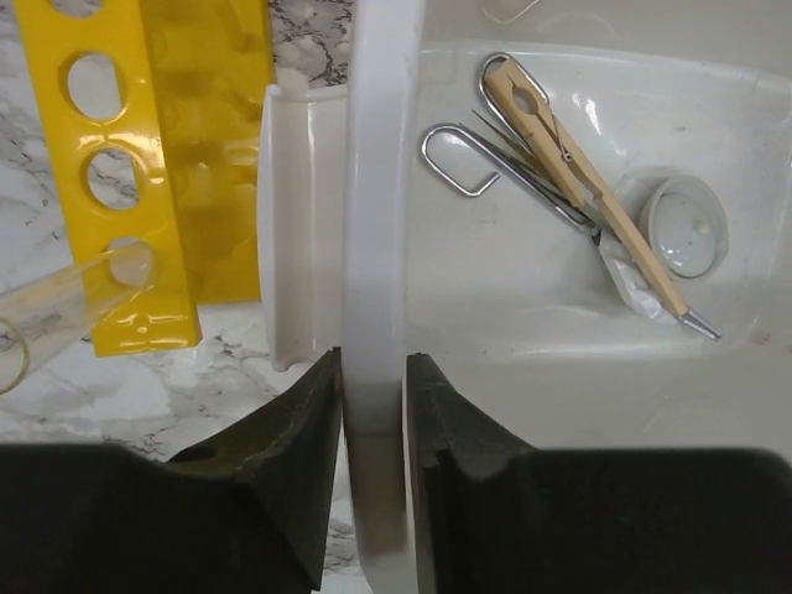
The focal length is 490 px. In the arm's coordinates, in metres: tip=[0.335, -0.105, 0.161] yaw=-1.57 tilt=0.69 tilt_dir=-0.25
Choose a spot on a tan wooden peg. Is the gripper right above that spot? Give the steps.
Tan wooden peg: pixel (568, 168)
Where the gripper would land: (378, 363)
Gap right in the picture ≈ 0.129 m
Gap up in the picture ≈ 0.066 m
Picture right, in the arm's axes = (cos(yaw), sin(yaw)) = (cos(-1.57), sin(-1.57)) = (0.001, -1.000)
Picture up, in the arm's axes = (-sin(yaw), cos(yaw)) = (1.000, 0.001)
Move = gap right × picture right + gap up × picture up = 0.129 × (0.001, -1.000) + 0.066 × (1.000, 0.001) = (0.066, -0.129) m
Target = tip + move = (0.335, -0.105) + (0.066, -0.129) = (0.401, -0.234) m
Distance to move = √(0.066² + (-0.129)²) = 0.145 m
Lined up (within 0.02 m)? 0.145 ≥ 0.02, so no
